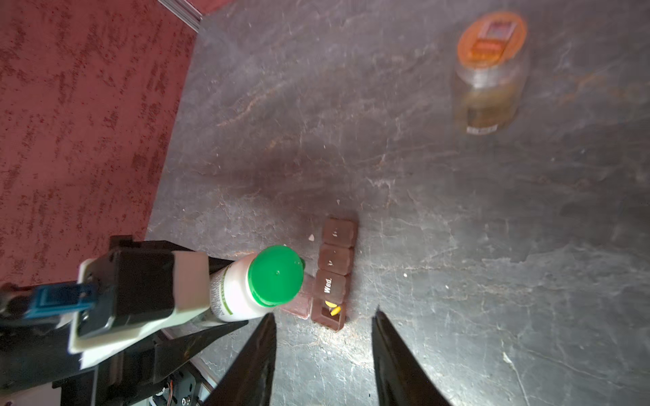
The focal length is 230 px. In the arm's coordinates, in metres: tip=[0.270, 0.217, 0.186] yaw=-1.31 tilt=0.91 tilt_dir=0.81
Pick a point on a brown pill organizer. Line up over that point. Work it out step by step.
Brown pill organizer: at (334, 277)
Going straight down, the gripper lands at: (413, 290)
Offset right in the image: about -0.079 m
Offset up in the image: about 0.011 m
Image right, in the arm's axes = (cos(yaw), sin(yaw)) = (cos(-1.31), sin(-1.31)) = (0.258, -0.966)
Image up, in the arm's axes = (-sin(yaw), cos(yaw)) = (0.966, 0.258)
Move = offset right * image right + offset up * image up = -0.079 * (0.258, -0.966) + 0.011 * (0.966, 0.258) = (-0.010, 0.079) m
Goal = tip + move = (0.270, 0.217) + (-0.010, 0.079) = (0.260, 0.296) m
Length of the move = sqrt((-0.010)^2 + 0.079^2) = 0.080 m
Lined up before the move (within 0.02 m)? 0.080 >= 0.02, so no
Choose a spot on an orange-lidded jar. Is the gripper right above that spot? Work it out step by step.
Orange-lidded jar: at (488, 73)
Going straight down, the gripper lands at: (413, 290)
Offset right in the image: about 0.082 m
Offset up in the image: about 0.139 m
Image right, in the arm's axes = (cos(yaw), sin(yaw)) = (cos(-1.31), sin(-1.31)) = (0.258, -0.966)
Image up, in the arm's axes = (-sin(yaw), cos(yaw)) = (0.966, 0.258)
Move = offset right * image right + offset up * image up = 0.082 * (0.258, -0.966) + 0.139 * (0.966, 0.258) = (0.155, -0.043) m
Goal = tip + move = (0.270, 0.217) + (0.155, -0.043) = (0.425, 0.174) m
Length of the move = sqrt(0.155^2 + (-0.043)^2) = 0.161 m
Lined up (within 0.02 m)? 0.161 >= 0.02, so no
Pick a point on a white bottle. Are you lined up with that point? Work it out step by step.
White bottle: at (242, 292)
Going straight down, the gripper lands at: (413, 290)
Offset right in the image: about -0.099 m
Offset up in the image: about 0.005 m
Image right, in the arm's axes = (cos(yaw), sin(yaw)) = (cos(-1.31), sin(-1.31)) = (0.258, -0.966)
Image up, in the arm's axes = (-sin(yaw), cos(yaw)) = (0.966, 0.258)
Move = offset right * image right + offset up * image up = -0.099 * (0.258, -0.966) + 0.005 * (0.966, 0.258) = (-0.021, 0.097) m
Goal = tip + move = (0.270, 0.217) + (-0.021, 0.097) = (0.249, 0.314) m
Length of the move = sqrt((-0.021)^2 + 0.097^2) = 0.099 m
Lined up (within 0.02 m)? 0.099 >= 0.02, so no
